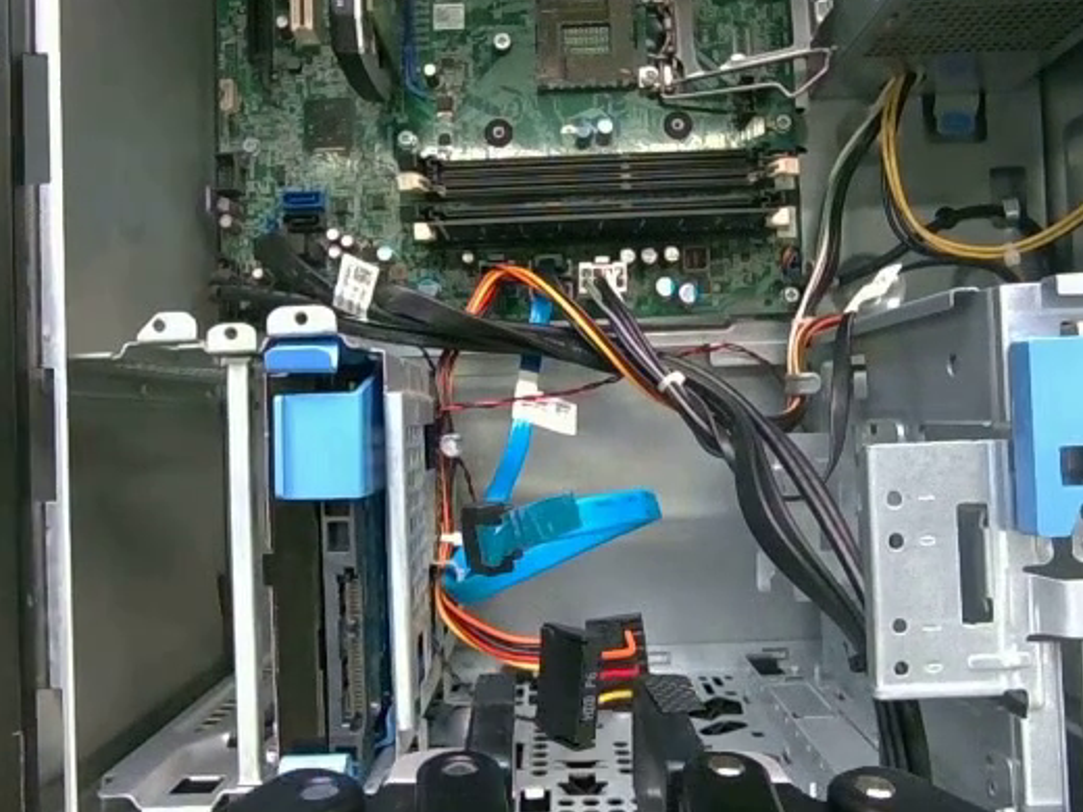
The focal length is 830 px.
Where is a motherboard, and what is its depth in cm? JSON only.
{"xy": [461, 94], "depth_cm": 34.8}
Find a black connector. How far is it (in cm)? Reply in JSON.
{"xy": [573, 654], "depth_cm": 17.7}
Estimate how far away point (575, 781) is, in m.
0.234
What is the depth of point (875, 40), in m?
0.299
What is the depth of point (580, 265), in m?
0.321
